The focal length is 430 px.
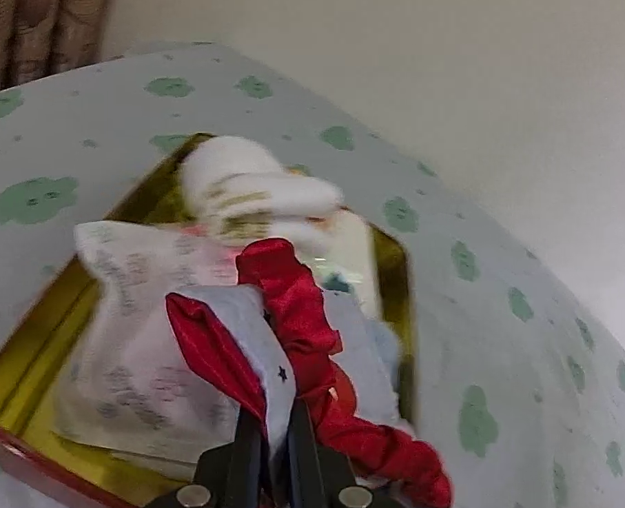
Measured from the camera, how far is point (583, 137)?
19.15 inches

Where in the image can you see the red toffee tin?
(31, 447)

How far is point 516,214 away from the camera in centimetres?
58.5

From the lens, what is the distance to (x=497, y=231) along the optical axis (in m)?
0.581

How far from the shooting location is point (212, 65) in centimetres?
51.1

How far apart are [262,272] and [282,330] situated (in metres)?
0.023

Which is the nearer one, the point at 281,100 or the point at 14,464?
the point at 14,464

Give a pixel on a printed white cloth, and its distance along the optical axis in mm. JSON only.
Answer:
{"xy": [134, 333], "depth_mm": 152}

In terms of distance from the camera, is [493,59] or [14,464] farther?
[493,59]

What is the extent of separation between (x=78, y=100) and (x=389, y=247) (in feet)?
0.975

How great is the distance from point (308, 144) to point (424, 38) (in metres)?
0.233

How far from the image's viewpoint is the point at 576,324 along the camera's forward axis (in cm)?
54.4

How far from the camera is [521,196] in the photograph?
567 mm

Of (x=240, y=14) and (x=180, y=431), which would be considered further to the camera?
(x=240, y=14)

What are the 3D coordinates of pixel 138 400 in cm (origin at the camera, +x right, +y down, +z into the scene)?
(-6.6, 5.5, 14.3)

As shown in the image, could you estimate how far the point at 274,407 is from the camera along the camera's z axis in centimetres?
10.0

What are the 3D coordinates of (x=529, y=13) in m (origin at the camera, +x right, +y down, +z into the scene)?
(0.287, -0.318, 0.432)

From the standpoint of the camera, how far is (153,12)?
0.598 m

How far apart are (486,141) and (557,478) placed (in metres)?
0.435
